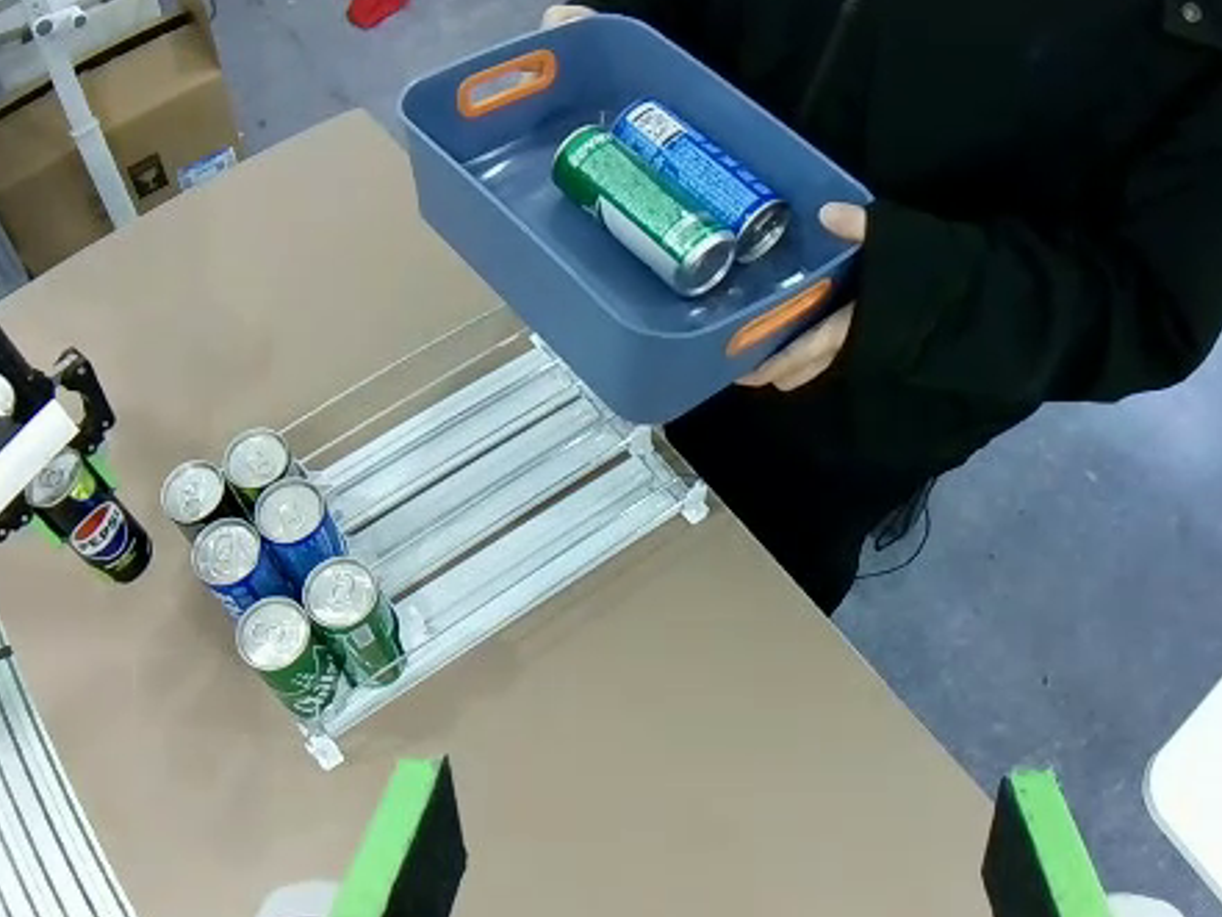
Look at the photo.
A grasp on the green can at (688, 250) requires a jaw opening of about 4.6 centimetres.
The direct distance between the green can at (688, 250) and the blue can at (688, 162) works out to 7.4 centimetres.
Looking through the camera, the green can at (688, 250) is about 60.9 centimetres away.
